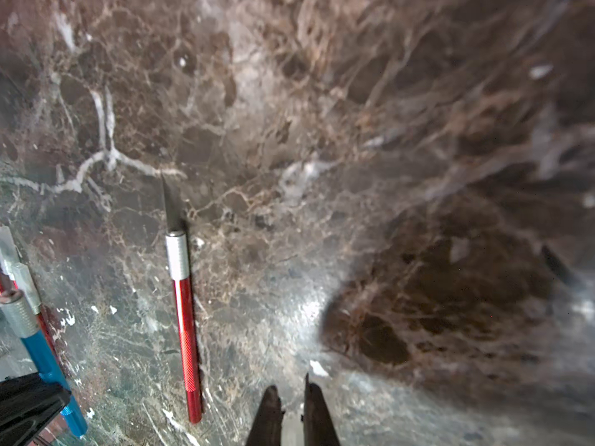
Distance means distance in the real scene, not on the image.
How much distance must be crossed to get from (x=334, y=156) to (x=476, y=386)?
0.073m

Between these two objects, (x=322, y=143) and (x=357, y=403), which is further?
(x=357, y=403)

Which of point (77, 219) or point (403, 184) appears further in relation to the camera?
point (77, 219)

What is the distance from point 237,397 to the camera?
0.460ft

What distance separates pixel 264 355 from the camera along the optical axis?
0.120m

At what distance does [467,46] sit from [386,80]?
0.016m

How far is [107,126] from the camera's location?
0.125 m

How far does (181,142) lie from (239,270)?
5.1 centimetres

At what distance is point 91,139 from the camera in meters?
0.134

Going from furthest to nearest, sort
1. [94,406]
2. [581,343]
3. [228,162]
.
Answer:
1. [94,406]
2. [228,162]
3. [581,343]

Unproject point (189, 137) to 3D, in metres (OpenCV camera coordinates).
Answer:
(-0.040, -0.029, 0.104)

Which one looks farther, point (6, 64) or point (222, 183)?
point (6, 64)

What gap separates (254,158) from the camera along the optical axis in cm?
9.3

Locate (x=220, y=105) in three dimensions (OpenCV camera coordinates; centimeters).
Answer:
(-2.5, -3.6, 9.3)

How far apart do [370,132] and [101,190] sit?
0.139 meters

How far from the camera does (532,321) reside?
6.9 cm

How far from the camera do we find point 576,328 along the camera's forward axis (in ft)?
0.212

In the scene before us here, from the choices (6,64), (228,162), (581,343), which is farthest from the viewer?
(6,64)

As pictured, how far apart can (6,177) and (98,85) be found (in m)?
0.153

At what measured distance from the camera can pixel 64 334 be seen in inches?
9.75

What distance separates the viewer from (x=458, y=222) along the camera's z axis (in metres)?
0.070

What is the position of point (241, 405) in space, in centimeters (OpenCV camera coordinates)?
(-2.9, 8.9, 14.1)

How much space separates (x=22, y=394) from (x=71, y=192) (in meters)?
0.098
